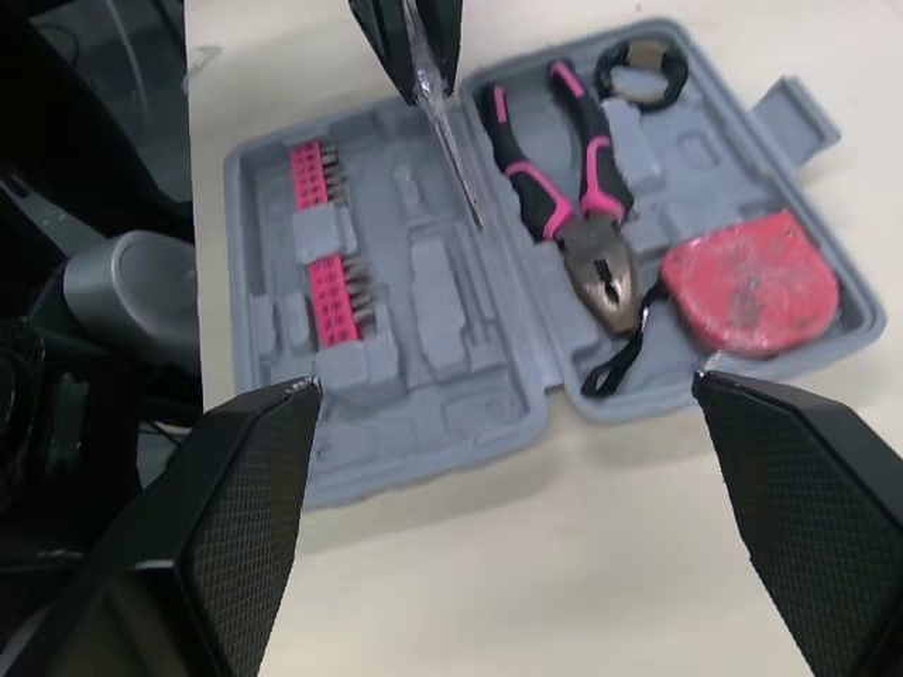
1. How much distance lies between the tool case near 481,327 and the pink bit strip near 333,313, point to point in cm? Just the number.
6.4
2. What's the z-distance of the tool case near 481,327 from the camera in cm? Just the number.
22.9
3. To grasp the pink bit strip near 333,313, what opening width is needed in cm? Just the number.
1.7
